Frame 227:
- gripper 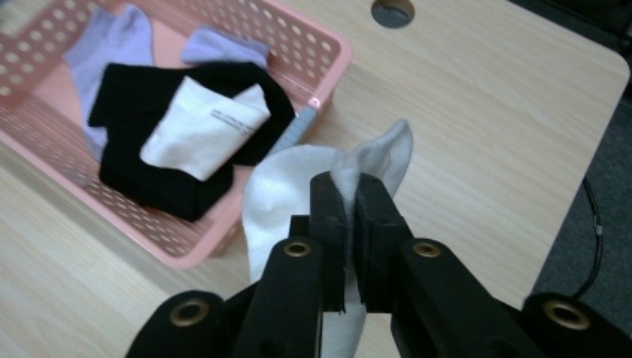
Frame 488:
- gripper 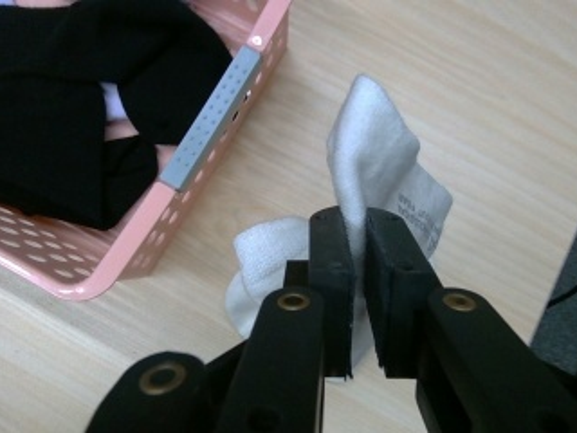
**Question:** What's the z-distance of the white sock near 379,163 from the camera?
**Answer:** Close to 0.131 m.

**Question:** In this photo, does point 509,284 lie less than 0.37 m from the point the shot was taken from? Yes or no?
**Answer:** Yes.

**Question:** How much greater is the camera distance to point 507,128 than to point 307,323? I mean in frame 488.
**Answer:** 0.205 m.

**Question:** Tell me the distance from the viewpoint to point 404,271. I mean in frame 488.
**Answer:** 0.075 m or so.

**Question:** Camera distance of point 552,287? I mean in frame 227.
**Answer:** Estimated at 0.893 m.

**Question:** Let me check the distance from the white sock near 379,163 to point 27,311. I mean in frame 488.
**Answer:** The distance is about 0.245 m.

